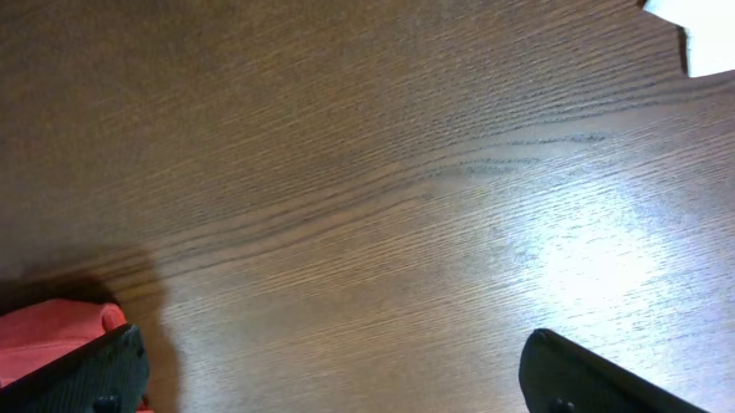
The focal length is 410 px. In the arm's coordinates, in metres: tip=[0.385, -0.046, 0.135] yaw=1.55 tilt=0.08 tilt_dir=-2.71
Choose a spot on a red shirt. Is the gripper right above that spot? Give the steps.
Red shirt: pixel (14, 343)
Where the gripper would land: (344, 172)
Offset right in the image ≈ -0.201 m
Offset up in the image ≈ -0.104 m
Image right, in the arm's axes = (cos(yaw), sin(yaw)) = (cos(1.55), sin(1.55)) = (0.021, 1.000)
Image up, in the arm's axes = (-sin(yaw), cos(yaw)) = (-1.000, 0.021)
Move = offset right × image right + offset up × image up = -0.201 × (0.021, 1.000) + (-0.104) × (-1.000, 0.021) = (0.100, -0.203) m
New position = tip + move = (0.385, -0.046) + (0.100, -0.203) = (0.485, -0.249) m
Distance to move = √(0.100² + (-0.203)²) = 0.226 m
Lined up (within 0.02 m)? 0.226 ≥ 0.02, so no
